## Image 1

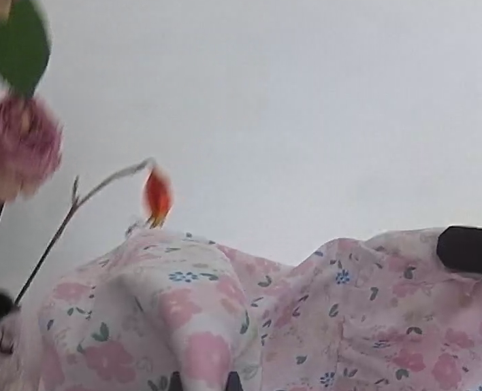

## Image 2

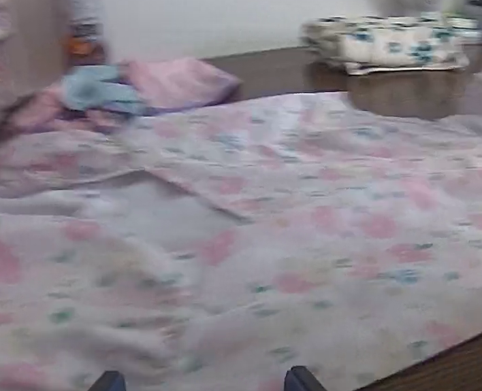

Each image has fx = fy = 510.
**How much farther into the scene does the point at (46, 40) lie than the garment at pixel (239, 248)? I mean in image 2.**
18 inches

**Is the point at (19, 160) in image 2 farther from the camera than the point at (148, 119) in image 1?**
nope

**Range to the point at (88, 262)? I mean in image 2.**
8 inches

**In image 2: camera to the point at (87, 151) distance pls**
13 inches

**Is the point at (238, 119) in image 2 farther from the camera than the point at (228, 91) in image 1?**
nope

